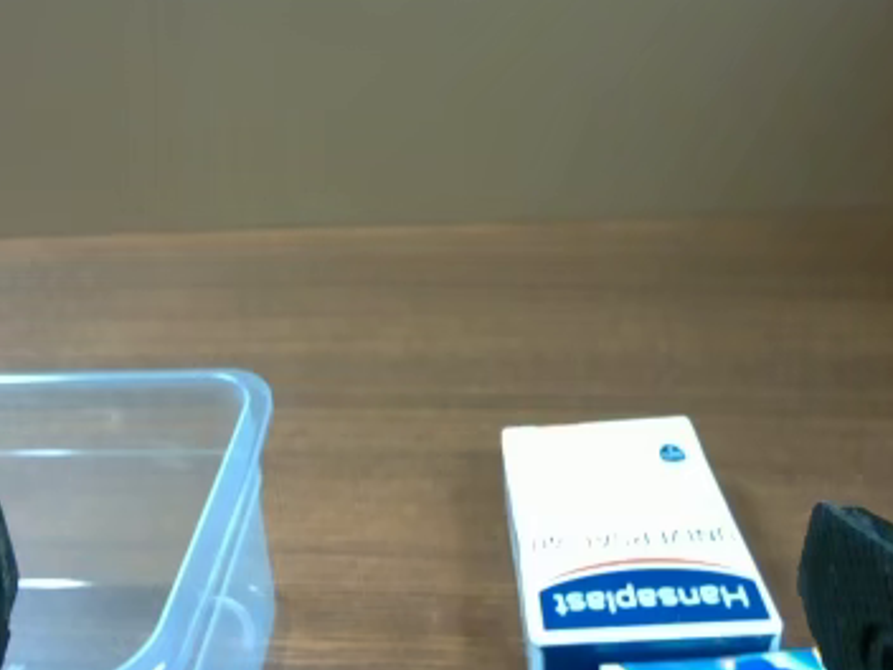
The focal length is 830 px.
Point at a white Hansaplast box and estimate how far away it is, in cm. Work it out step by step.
Pixel: (643, 587)
Opposite edges: (515, 566), (739, 537)
Apparent span = sqrt((739 - 515)^2 + (566 - 537)^2) = 226 px
True span: about 8.0 cm
Depth = focal length * true span / apparent span = 830 * 8.0 / 226 = 29.4 cm
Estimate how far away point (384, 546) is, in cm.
34.5
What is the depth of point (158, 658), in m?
0.192
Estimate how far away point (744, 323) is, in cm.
48.5
